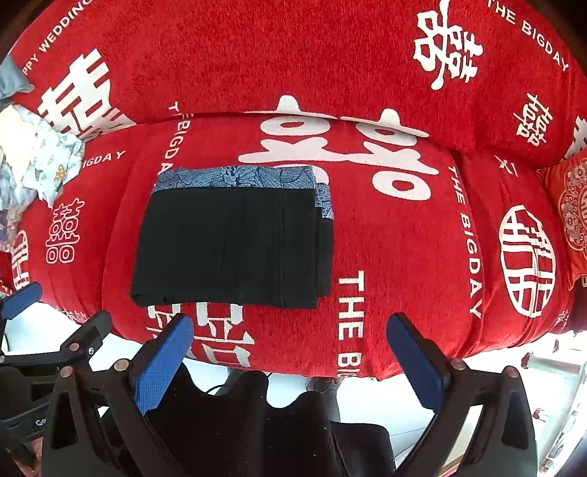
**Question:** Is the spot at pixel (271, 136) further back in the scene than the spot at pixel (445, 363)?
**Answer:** Yes

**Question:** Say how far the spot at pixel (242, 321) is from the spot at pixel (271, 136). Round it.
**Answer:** My estimate is 34 cm.

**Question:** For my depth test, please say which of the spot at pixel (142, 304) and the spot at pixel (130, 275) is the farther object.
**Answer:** The spot at pixel (130, 275), by depth.

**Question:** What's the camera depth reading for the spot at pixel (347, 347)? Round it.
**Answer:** 33 cm, roughly.

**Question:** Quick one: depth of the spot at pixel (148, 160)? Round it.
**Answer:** Around 43 cm.

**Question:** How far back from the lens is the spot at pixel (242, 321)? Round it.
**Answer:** Its depth is about 33 cm.

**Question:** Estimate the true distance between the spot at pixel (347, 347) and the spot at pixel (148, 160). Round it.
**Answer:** It comes to 55 cm.

